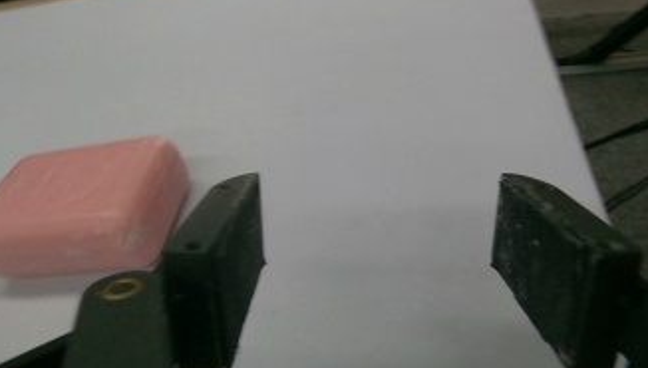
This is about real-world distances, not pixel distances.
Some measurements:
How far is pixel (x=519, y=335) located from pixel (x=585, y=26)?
around 1188 millimeters
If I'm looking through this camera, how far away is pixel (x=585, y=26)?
around 1042 millimeters
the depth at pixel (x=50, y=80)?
around 327 millimeters
